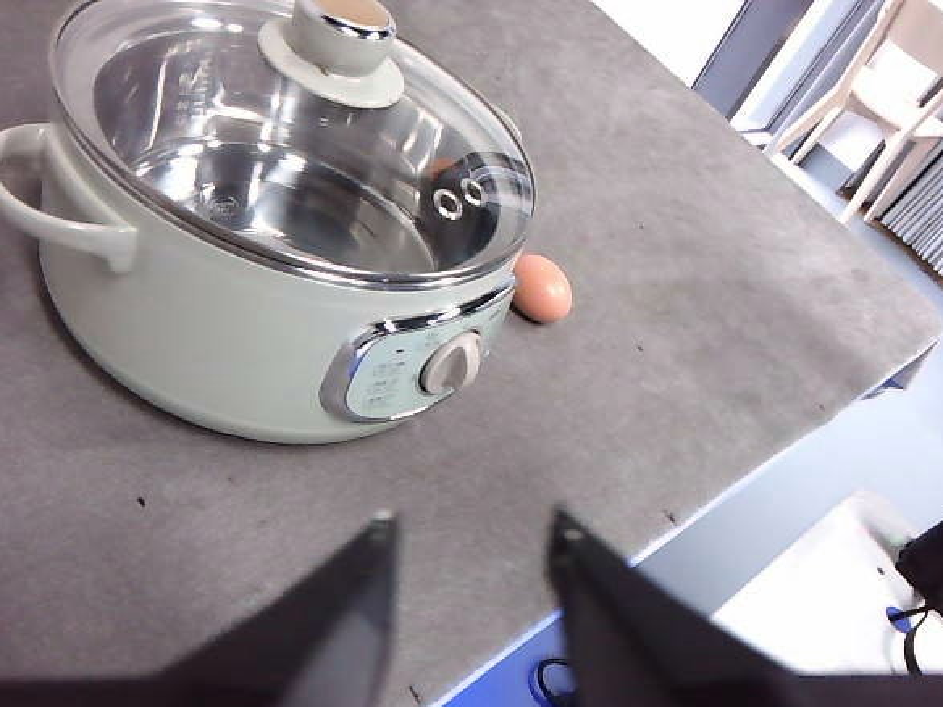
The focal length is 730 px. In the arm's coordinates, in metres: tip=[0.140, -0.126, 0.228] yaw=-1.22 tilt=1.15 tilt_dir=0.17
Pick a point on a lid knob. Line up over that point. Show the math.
Lid knob: at (330, 33)
Going straight down, the gripper lands: below the picture
Gap right in the picture ≈ -0.053 m
Gap up in the picture ≈ 0.263 m
Picture right, in the arm's axes = (cos(yaw), sin(yaw)) = (cos(-1.22), sin(-1.22)) = (0.344, -0.939)
Picture up, in the arm's axes = (-sin(yaw), cos(yaw)) = (0.939, 0.344)
Move = gap right × picture right + gap up × picture up = -0.053 × (0.344, -0.939) + 0.263 × (0.939, 0.344) = (0.229, 0.140) m
New position = tip + move = (0.140, -0.126) + (0.229, 0.140) = (0.369, 0.014) m
Distance to move = √(0.229² + 0.140²) = 0.268 m
Lined up before the move (within 0.02 m)? 0.268 ≥ 0.02, so no
